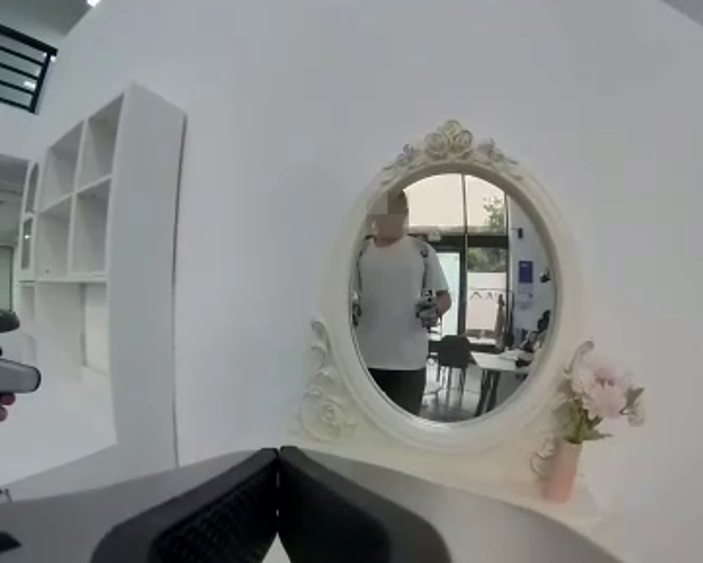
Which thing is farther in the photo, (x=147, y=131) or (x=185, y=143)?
(x=185, y=143)

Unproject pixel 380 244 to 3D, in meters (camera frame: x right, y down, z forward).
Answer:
(0.068, -0.085, 0.693)

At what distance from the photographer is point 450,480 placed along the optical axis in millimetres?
567

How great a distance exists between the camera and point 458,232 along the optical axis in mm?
667

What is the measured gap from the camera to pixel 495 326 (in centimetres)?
63.8

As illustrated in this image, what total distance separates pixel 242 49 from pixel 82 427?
1.401m

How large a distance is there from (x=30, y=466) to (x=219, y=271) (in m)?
0.779

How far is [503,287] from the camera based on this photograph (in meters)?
0.639

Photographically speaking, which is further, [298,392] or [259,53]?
[259,53]

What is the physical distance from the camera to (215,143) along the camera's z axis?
33.98 inches

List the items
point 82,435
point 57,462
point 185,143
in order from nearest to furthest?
1. point 57,462
2. point 82,435
3. point 185,143

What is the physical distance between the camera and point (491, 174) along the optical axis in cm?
61.8

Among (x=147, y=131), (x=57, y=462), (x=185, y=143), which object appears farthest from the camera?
(x=185, y=143)

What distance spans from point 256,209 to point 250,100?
14.65 inches

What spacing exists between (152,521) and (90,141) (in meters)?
1.296

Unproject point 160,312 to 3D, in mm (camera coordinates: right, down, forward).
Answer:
(-612, 93, 825)

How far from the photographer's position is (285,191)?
2.540 ft

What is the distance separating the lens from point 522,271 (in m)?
0.626

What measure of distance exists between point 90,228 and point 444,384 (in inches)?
48.17

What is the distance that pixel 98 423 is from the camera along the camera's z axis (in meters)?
0.687

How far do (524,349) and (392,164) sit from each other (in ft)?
1.609

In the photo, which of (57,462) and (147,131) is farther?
(147,131)

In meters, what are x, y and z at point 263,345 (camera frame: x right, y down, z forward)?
(-0.236, 0.175, 0.768)
